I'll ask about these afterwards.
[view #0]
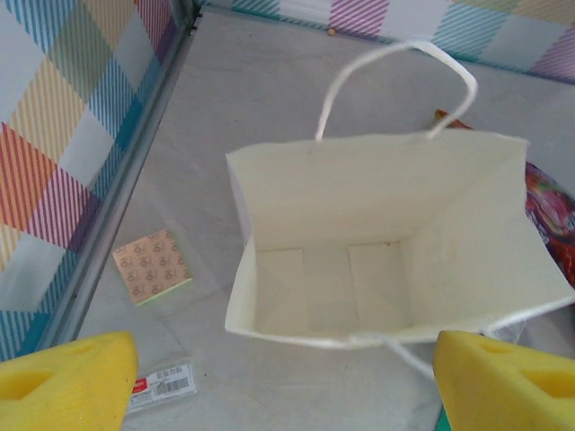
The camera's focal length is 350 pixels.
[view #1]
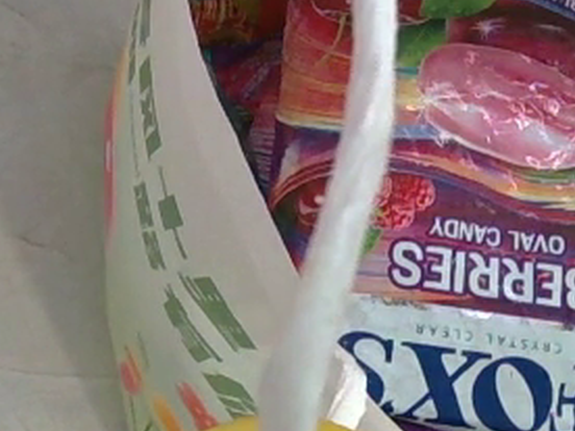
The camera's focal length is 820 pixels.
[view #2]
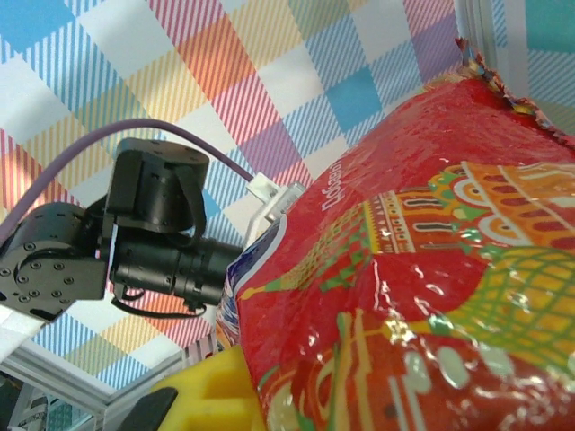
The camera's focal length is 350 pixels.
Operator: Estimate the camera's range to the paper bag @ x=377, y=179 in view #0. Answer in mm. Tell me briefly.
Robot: Somewhere near 291 millimeters.
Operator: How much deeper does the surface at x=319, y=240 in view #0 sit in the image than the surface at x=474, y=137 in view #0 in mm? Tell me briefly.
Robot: Just about 212 millimeters.
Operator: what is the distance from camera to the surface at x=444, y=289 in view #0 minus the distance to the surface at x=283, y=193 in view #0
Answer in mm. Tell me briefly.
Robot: Roughly 59 millimeters farther from the camera.
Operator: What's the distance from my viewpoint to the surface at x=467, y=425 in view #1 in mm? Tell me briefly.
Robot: Somewhere near 204 millimeters.
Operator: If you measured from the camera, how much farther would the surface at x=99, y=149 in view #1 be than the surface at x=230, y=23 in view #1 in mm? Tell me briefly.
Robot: The gap is 100 millimeters.
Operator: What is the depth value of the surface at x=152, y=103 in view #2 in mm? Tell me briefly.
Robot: 525 millimeters, roughly.
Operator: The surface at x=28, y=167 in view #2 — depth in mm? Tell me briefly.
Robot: Roughly 514 millimeters.
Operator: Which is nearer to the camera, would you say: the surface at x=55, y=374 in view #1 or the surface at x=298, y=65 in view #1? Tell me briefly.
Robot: Going with the surface at x=298, y=65 in view #1.
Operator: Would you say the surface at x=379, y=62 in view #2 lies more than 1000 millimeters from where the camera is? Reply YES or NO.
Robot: NO.
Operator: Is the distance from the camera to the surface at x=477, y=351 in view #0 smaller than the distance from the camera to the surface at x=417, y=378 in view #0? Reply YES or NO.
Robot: YES.
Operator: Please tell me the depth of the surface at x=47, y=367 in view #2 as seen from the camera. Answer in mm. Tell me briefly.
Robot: 687 millimeters, roughly.
